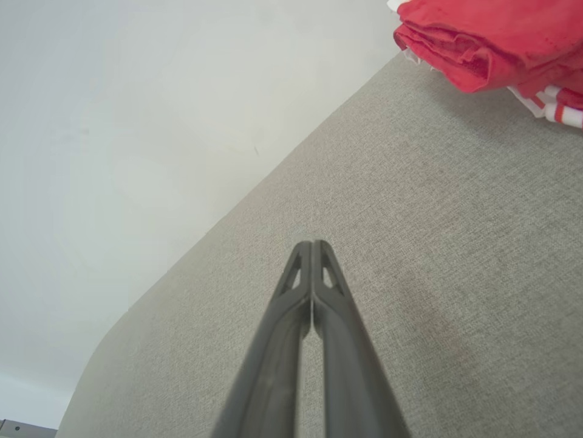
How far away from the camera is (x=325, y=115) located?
593 mm

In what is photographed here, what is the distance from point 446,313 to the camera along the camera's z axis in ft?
0.465

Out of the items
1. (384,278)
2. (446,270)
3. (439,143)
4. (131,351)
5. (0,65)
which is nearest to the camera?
(446,270)

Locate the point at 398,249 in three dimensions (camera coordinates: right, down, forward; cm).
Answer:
(6.9, 1.9, 18.3)

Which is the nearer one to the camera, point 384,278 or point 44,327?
point 384,278

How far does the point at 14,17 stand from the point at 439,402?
73.4 centimetres

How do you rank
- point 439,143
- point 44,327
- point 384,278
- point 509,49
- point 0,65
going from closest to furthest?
1. point 509,49
2. point 384,278
3. point 439,143
4. point 0,65
5. point 44,327

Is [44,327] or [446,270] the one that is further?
[44,327]

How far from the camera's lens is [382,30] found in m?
0.520

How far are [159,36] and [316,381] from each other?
571 millimetres

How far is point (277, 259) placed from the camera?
27.3 centimetres

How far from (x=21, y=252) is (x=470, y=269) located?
3.037ft

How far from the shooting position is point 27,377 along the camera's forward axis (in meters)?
0.980

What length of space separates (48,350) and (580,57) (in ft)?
4.153

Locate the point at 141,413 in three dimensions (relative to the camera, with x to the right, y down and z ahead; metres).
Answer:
(-0.153, 0.198, 0.298)

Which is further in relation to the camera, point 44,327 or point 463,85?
point 44,327

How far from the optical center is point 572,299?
0.355ft

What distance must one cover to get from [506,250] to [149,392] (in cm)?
35.1

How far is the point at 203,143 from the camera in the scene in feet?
2.019

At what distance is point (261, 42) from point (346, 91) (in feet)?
0.557

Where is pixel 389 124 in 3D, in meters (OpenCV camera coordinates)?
(0.092, -0.089, 0.275)

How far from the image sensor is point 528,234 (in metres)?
0.134

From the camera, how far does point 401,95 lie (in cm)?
29.3
